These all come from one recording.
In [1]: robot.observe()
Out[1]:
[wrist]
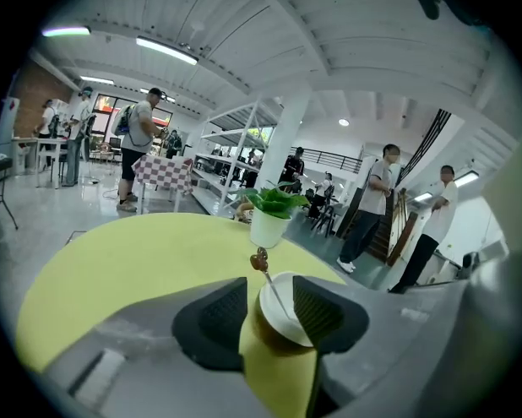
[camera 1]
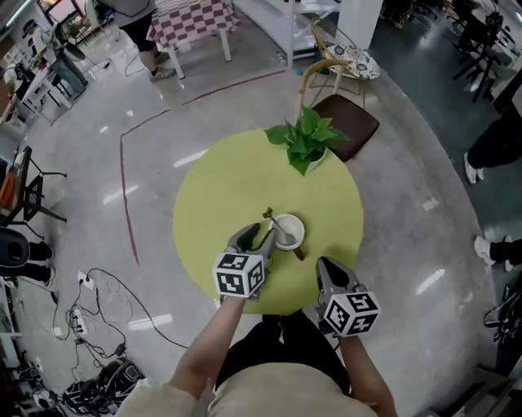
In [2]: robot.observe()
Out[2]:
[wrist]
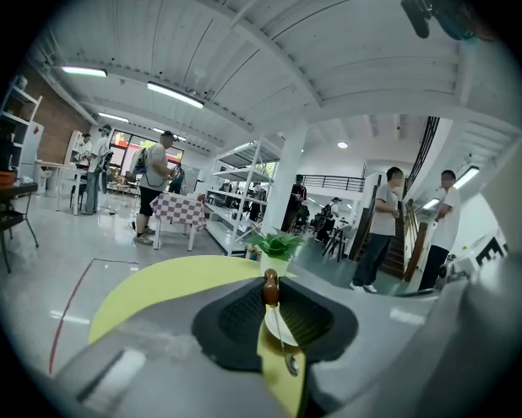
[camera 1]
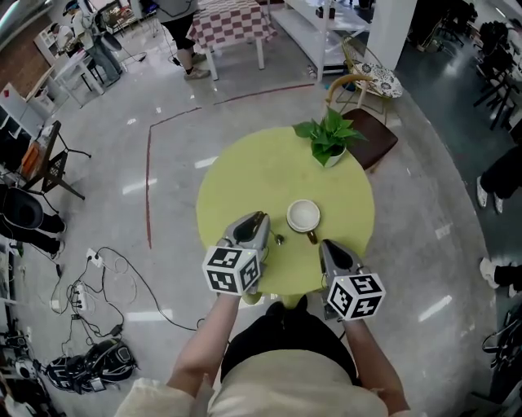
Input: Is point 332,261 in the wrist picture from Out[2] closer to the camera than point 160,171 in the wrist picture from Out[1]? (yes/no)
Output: No.
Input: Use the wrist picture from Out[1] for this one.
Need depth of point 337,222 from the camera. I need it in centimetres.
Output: 272 cm.
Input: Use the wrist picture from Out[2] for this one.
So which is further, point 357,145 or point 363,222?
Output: Point 357,145.
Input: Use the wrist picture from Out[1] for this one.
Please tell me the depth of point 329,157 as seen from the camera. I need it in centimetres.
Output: 557 cm.
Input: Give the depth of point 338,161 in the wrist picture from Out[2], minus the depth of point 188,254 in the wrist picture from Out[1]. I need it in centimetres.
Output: 546 cm.
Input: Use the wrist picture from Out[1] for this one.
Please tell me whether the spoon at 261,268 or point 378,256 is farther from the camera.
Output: Point 378,256.
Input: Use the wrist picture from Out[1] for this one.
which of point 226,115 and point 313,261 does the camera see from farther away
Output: Point 226,115.
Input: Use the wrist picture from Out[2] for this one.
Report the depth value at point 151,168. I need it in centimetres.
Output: 134 cm.
